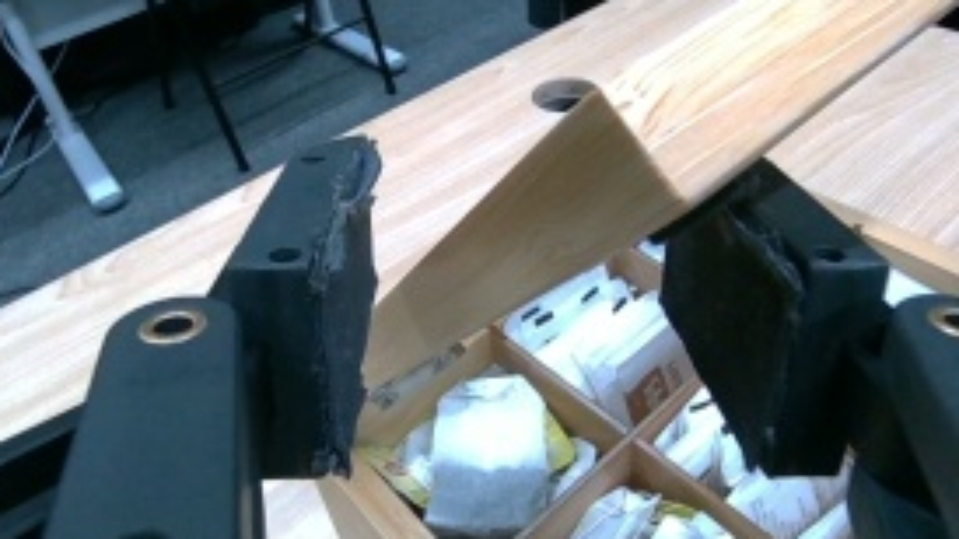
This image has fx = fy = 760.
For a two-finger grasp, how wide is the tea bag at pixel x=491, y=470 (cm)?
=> 3.8
